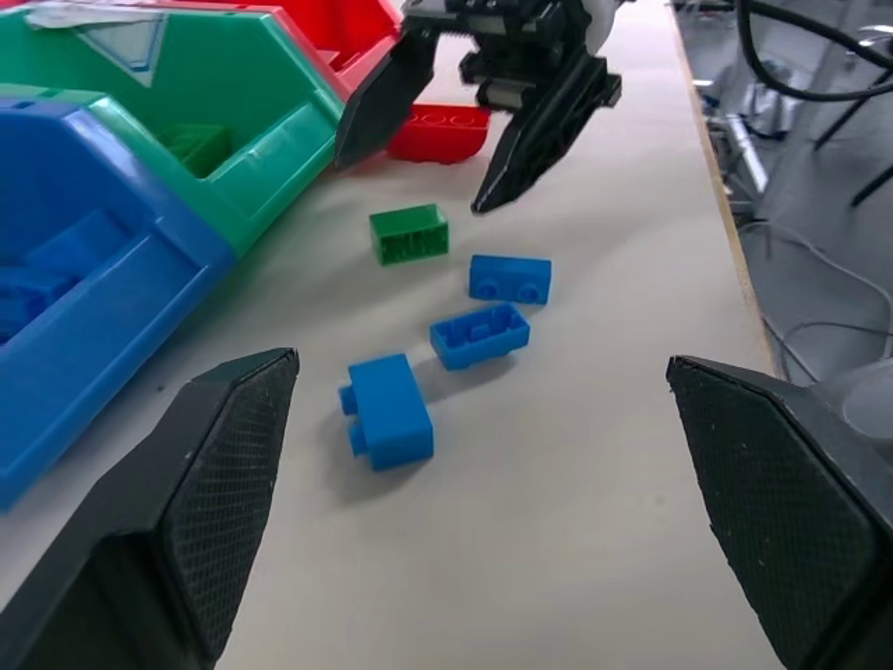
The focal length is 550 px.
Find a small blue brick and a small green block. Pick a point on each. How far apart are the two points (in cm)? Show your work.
Small blue brick: at (392, 429), depth ~ 16.3 cm
Small green block: at (413, 233), depth ~ 24.6 cm
Gap in the image plane ~ 7.3 cm
Depth gap = 24.6 - 16.3 = 8.3 cm
Total distance = sqrt(gap in the image plane**2 + depth gap**2) = sqrt(7.3**2 + 8.3**2) = 11.1 cm
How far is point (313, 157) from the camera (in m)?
0.262
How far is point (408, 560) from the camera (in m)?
0.146
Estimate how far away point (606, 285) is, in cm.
23.3
